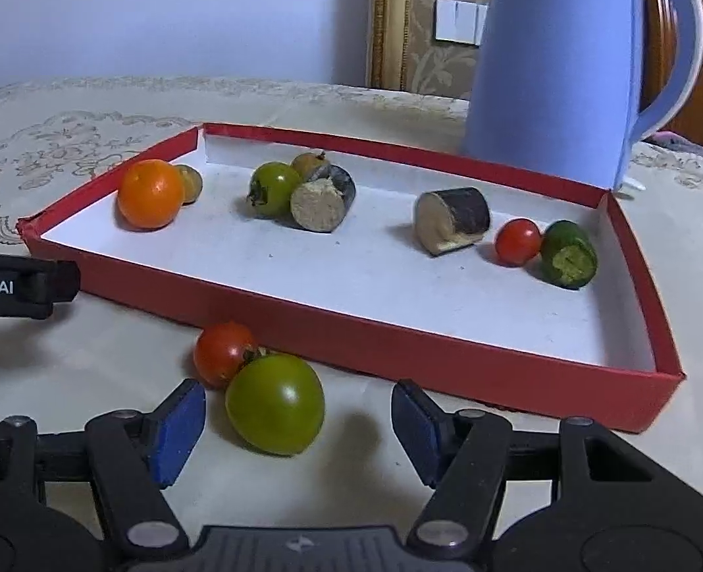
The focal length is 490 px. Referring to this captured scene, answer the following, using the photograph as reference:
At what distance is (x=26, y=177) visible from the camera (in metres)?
0.357

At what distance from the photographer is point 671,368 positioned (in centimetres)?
17.0

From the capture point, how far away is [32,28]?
3.087ft

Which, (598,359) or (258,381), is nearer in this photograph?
(258,381)

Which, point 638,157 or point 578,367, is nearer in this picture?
point 578,367

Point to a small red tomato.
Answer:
(518, 242)

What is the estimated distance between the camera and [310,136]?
35.0 centimetres

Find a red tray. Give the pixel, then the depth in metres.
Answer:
[468, 370], 0.181 metres

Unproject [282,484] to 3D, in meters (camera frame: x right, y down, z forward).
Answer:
(-0.022, 0.066, 0.152)

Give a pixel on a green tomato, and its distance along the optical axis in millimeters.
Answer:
[274, 189], 292 millimeters

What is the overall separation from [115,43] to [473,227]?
110.5 cm

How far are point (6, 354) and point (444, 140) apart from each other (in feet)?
1.371

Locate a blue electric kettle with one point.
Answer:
(561, 51)

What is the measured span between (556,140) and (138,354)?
0.334 metres

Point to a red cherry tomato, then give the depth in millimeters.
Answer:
(225, 352), 179 millimeters

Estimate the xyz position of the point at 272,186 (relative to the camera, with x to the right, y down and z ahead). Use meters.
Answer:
(-0.047, -0.060, 0.291)

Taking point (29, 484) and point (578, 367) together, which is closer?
point (29, 484)

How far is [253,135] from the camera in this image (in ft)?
1.171

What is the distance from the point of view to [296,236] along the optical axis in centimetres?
29.0

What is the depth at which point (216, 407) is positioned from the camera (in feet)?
0.584

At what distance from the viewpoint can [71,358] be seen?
189 mm

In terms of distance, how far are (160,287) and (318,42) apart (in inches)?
38.55
